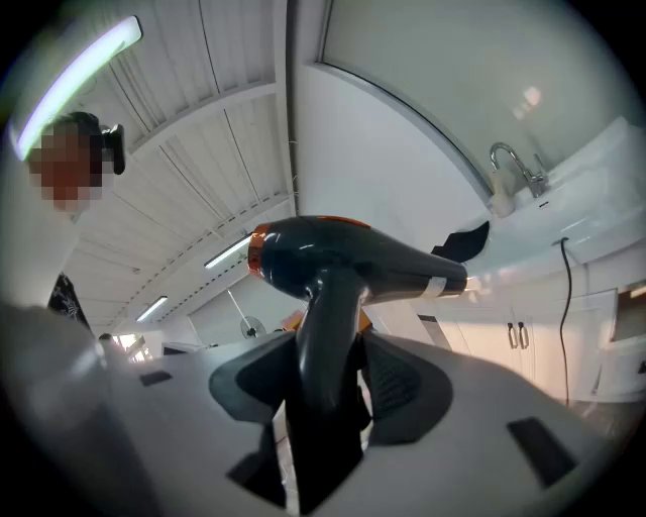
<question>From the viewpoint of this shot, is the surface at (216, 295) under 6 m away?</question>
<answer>Yes</answer>
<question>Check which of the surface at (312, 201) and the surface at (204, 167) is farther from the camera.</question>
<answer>The surface at (312, 201)</answer>
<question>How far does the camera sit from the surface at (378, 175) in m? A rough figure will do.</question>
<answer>~1.0 m</answer>
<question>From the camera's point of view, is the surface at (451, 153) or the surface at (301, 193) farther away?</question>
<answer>The surface at (301, 193)</answer>
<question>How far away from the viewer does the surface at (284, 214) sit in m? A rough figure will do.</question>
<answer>~3.5 m</answer>
